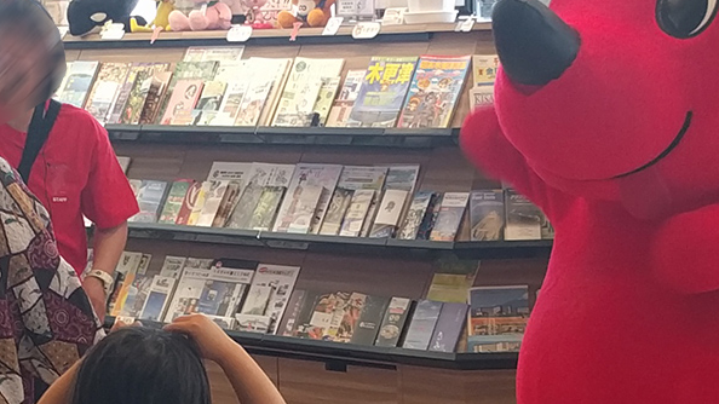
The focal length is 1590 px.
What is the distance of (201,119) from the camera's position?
19.4 feet

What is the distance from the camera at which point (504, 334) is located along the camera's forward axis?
206 inches

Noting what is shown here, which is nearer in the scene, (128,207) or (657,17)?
(657,17)

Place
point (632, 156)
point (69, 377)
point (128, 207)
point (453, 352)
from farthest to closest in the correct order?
point (453, 352), point (128, 207), point (632, 156), point (69, 377)

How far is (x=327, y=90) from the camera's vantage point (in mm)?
5689

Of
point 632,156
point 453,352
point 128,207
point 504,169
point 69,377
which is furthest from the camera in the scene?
point 453,352

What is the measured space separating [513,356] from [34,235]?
307 centimetres

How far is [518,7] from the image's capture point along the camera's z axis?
2.85 m

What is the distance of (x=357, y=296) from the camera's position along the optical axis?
5628 mm

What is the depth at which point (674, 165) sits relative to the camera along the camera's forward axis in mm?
3087

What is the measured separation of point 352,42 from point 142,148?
107cm

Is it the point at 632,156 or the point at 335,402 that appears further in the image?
the point at 335,402

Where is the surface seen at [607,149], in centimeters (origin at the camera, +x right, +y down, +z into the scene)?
(47, -10, 298)

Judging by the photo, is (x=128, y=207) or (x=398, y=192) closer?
(x=128, y=207)

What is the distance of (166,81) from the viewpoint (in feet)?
20.1

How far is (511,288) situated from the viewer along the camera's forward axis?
5317mm

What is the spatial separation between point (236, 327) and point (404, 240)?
790mm

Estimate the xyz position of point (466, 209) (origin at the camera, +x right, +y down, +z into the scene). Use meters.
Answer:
(0.36, 0.03, 5.33)

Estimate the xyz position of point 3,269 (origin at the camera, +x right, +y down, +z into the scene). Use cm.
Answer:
(-52, 10, 231)

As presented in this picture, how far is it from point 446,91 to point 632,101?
247 cm

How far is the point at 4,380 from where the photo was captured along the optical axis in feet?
7.70

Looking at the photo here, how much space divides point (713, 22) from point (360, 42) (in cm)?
288

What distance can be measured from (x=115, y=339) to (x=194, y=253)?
12.9 feet
